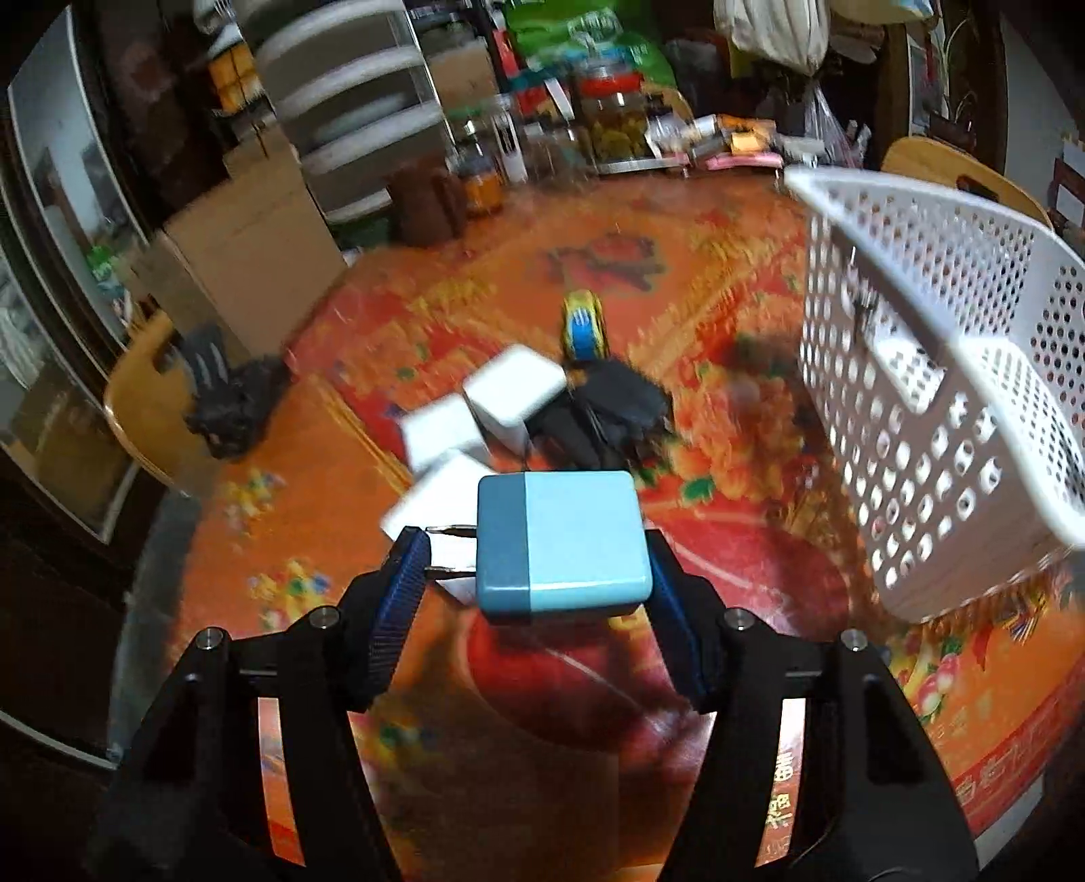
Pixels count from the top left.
The real width of the two-tone blue charger is roughly 5 cm.
Looking at the two-tone blue charger and the cardboard box, the one further back is the cardboard box.
